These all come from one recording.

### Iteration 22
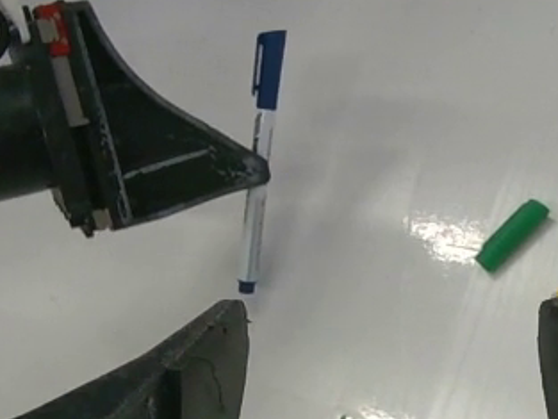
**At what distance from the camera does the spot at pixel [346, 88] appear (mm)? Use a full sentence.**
By my estimate, the spot at pixel [346, 88] is 438 millimetres from the camera.

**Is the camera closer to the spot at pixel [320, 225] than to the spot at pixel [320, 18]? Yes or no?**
yes

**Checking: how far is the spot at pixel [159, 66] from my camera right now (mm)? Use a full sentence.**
The estimated depth of the spot at pixel [159, 66] from the camera is 553 millimetres.

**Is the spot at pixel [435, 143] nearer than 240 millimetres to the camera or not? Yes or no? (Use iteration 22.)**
no

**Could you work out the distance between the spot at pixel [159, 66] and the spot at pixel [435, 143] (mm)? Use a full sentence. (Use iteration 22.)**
The spot at pixel [159, 66] and the spot at pixel [435, 143] are 254 millimetres apart.


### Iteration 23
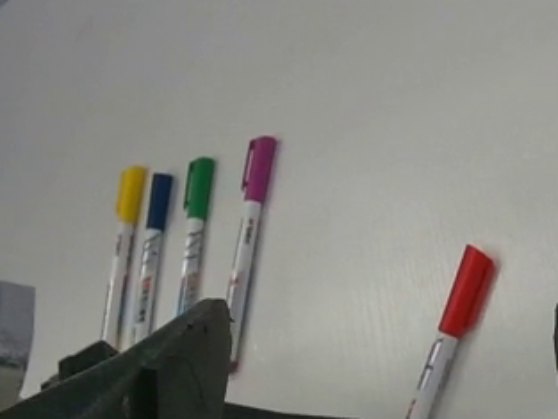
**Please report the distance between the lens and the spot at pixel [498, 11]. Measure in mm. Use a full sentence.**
The spot at pixel [498, 11] sits 351 millimetres from the camera.

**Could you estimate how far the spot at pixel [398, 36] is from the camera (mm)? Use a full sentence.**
By my estimate, the spot at pixel [398, 36] is 393 millimetres from the camera.

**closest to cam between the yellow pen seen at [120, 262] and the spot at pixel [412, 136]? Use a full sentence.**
When the yellow pen seen at [120, 262] and the spot at pixel [412, 136] are compared by distance to the camera, the closer is the spot at pixel [412, 136].

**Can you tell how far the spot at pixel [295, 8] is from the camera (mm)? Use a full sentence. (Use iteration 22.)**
The range from the camera to the spot at pixel [295, 8] is 499 millimetres.

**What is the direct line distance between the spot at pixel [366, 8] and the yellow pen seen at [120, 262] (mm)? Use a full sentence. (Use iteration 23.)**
The Euclidean distance from the spot at pixel [366, 8] to the yellow pen seen at [120, 262] measures 233 millimetres.

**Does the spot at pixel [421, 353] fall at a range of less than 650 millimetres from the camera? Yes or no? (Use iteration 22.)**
yes

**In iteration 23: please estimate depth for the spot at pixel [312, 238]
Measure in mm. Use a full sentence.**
Seen from the camera, the spot at pixel [312, 238] lies at a depth of 389 millimetres.

